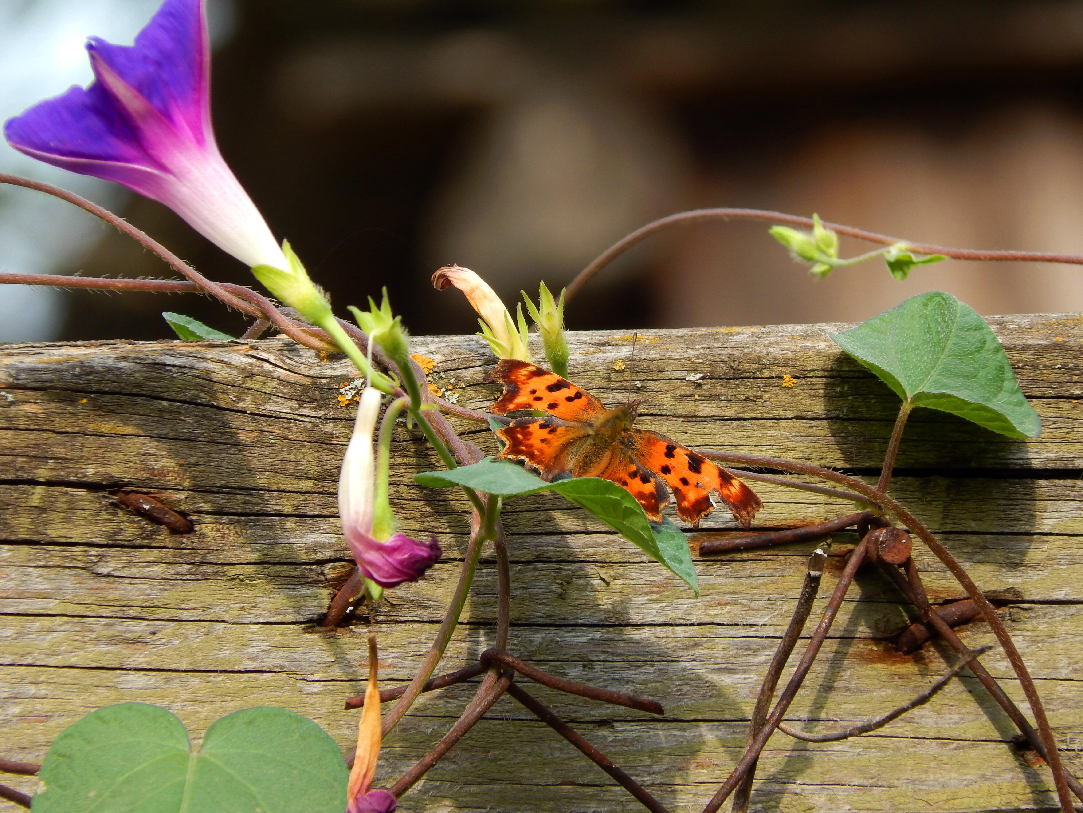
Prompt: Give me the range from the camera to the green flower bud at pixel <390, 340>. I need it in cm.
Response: around 11.9 centimetres

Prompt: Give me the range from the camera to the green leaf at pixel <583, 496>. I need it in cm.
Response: around 12.4 centimetres

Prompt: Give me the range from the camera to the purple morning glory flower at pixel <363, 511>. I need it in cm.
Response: around 11.7 centimetres

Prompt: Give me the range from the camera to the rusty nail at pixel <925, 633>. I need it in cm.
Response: around 15.1 centimetres

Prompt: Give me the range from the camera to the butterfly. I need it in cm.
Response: around 15.9 centimetres

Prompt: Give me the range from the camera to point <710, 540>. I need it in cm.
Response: around 15.6 centimetres

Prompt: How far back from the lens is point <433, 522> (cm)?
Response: around 15.4 centimetres

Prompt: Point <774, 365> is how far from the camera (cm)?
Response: around 16.5 centimetres

